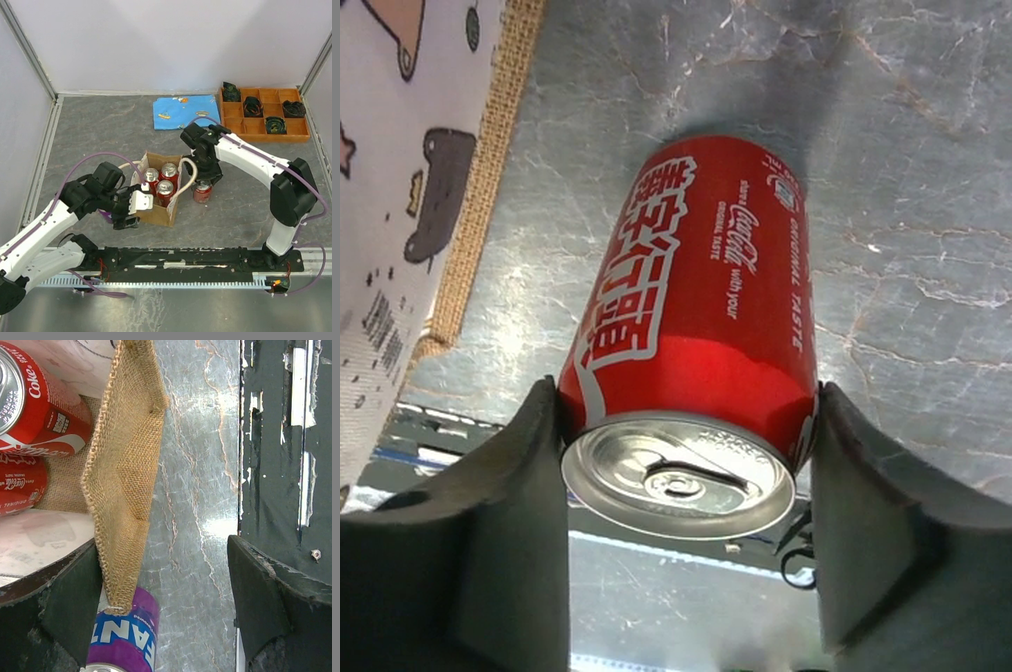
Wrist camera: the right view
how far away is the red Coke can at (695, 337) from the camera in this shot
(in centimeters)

approx. 11.8 cm

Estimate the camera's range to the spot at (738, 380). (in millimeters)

approx. 115 mm

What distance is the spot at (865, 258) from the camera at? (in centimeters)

approx. 21.1 cm

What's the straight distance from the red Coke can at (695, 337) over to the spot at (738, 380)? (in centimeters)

approx. 1.3 cm

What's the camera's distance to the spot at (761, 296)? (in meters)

approx. 0.131 m

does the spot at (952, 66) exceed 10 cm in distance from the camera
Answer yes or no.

yes

